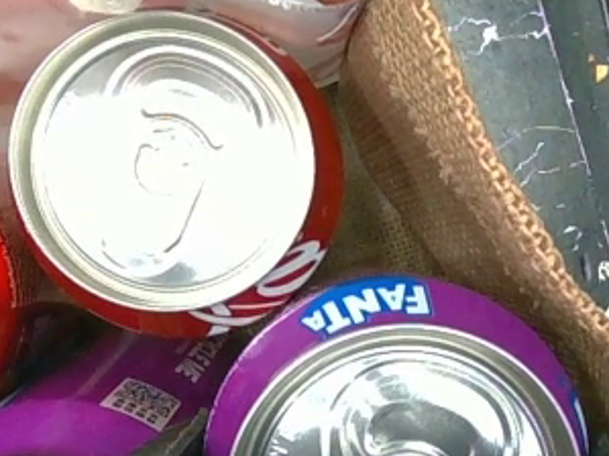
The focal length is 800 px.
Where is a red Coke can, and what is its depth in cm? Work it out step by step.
Position in the image: (176, 149)
Edge pixels: (11, 175), (341, 175)
Size in the image = 341 - 11 = 330 px
Physical size ≈ 5.9 cm
Distance from the camera = focal length × physical size / size in the image = 800 × 5.9 / 330 = 14.3 cm
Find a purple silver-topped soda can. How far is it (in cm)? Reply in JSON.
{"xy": [398, 432], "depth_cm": 11.7}
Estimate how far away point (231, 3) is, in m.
0.134
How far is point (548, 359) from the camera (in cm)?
12.4
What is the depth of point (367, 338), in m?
0.117
